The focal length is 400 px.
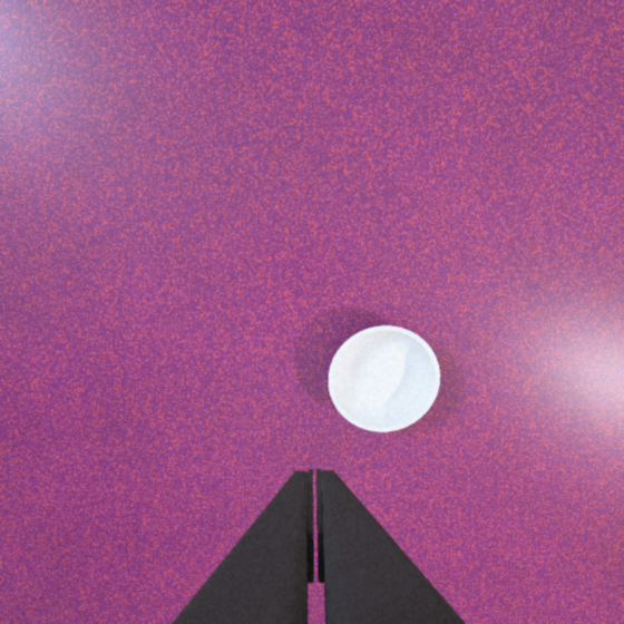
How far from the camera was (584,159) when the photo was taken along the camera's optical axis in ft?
0.860

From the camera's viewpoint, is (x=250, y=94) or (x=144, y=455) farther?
(x=144, y=455)

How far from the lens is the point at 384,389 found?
0.947 feet

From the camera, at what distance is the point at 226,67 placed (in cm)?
25.1

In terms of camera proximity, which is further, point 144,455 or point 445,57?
point 144,455

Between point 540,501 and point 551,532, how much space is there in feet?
0.096

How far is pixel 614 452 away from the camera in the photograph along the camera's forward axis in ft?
0.994

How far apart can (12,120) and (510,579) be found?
1.644 ft

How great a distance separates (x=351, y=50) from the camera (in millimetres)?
249

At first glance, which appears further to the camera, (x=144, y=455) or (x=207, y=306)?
(x=144, y=455)

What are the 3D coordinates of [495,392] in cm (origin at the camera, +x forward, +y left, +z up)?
(29.3, -13.6, -6.0)

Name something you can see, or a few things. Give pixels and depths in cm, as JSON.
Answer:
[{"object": "bowl", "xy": [383, 378], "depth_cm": 28.7}]

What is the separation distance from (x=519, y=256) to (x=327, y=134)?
0.156 m

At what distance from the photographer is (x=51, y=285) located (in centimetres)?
27.8

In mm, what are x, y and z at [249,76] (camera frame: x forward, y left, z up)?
(252, 40, 150)

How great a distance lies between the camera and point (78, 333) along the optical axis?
28.5 cm

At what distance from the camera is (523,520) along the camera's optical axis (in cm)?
31.4

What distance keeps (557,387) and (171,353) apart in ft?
0.936
